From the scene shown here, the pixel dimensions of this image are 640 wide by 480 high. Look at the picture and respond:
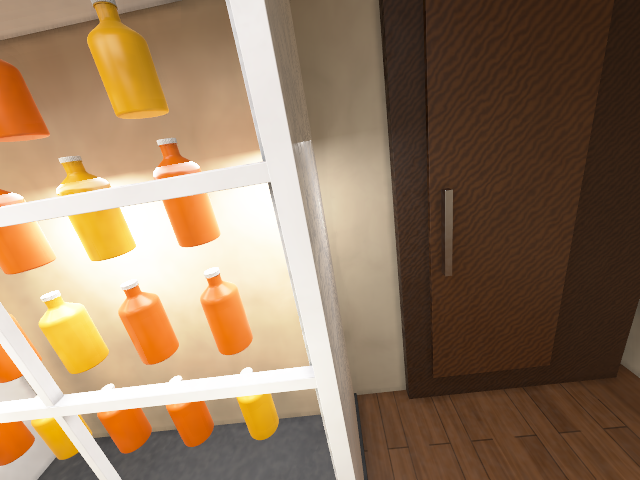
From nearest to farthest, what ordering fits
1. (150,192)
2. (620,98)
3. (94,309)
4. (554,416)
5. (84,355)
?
(150,192) → (84,355) → (620,98) → (94,309) → (554,416)

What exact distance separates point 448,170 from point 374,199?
405 mm

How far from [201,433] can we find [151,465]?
0.871 m

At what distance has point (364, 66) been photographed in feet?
4.331

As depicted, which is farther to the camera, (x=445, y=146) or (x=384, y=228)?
(x=384, y=228)

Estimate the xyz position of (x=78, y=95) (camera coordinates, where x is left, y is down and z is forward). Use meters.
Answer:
(1.079, -0.646, 1.202)

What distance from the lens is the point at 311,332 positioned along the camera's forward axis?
59.0 cm

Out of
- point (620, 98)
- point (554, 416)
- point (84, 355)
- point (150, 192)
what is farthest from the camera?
point (554, 416)

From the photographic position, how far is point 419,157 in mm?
1392

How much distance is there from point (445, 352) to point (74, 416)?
1871 mm

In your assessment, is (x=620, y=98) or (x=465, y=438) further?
(x=465, y=438)

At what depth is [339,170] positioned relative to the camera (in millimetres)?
1498

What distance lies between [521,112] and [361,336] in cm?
157.9

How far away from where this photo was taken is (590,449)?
5.064ft

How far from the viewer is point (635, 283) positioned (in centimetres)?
163.5

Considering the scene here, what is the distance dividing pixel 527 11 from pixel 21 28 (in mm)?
2083

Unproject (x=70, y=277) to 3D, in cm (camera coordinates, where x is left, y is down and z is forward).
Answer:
(142.2, 21.4, 153.3)

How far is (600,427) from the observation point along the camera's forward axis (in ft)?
5.367

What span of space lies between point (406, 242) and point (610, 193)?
1.097 metres

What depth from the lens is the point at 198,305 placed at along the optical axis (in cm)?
158.9

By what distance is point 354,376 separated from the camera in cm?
203.5

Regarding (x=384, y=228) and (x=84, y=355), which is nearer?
(x=84, y=355)

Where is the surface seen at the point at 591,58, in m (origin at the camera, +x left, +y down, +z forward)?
(-1.215, -0.812, 1.204)
